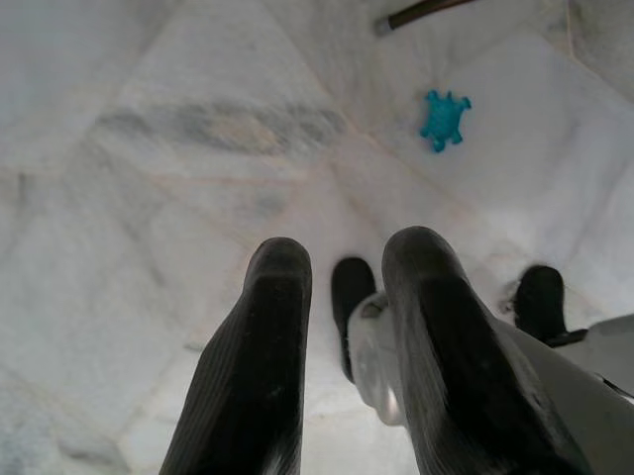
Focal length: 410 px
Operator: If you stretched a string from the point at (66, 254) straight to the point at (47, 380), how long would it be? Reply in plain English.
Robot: Straight-line distance, the point at (66, 254) to the point at (47, 380): 20.1 centimetres.
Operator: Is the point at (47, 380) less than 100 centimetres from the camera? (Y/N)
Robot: Y
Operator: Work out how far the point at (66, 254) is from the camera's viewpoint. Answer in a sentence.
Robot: Seen from the camera, the point at (66, 254) lies at a depth of 62.2 centimetres.
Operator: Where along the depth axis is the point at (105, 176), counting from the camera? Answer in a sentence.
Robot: The image puts the point at (105, 176) at a depth of 61.8 centimetres.
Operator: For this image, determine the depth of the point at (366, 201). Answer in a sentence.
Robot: In camera coordinates, the point at (366, 201) has a depth of 61.7 centimetres.
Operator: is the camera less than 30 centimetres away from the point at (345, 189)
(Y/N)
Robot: N
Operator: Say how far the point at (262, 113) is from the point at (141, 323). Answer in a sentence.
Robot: Between the point at (262, 113) and the point at (141, 323), the distance is 37.7 centimetres.
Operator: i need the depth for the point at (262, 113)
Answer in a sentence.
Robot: The distance between the lens and the point at (262, 113) is 61.2 centimetres.
